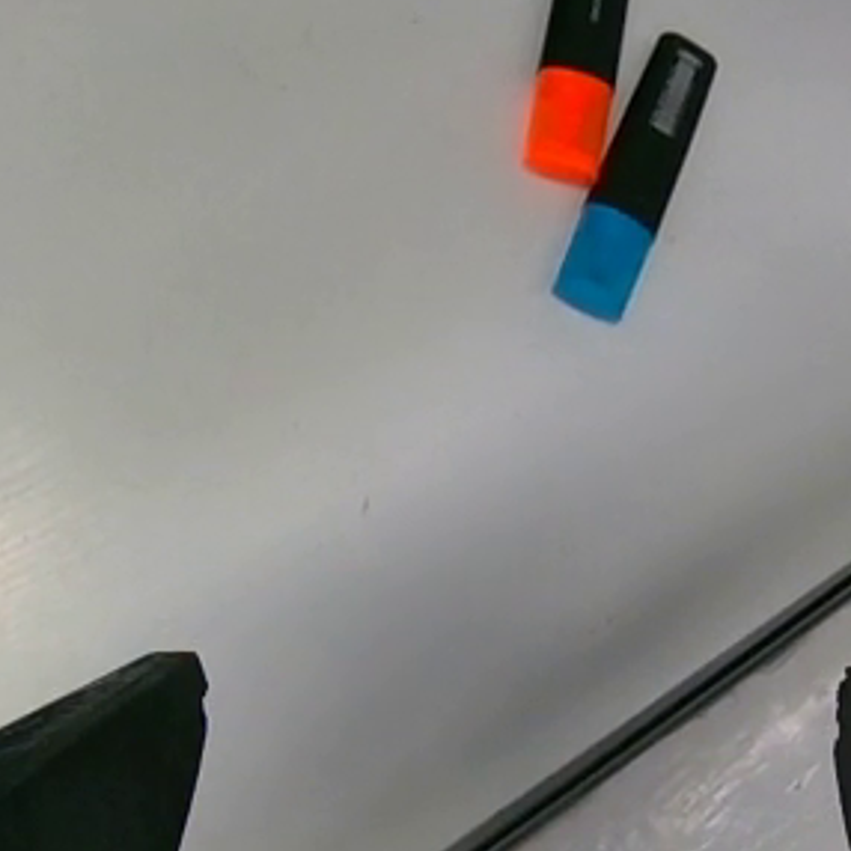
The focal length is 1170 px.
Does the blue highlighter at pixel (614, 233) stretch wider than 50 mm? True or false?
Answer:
false
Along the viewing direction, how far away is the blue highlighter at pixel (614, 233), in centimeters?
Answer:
Depth: 39.1 cm.
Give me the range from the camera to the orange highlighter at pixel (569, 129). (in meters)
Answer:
It's roughly 0.387 m from the lens.
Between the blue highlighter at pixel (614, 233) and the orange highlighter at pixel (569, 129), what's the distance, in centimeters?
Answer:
About 3.7 cm.
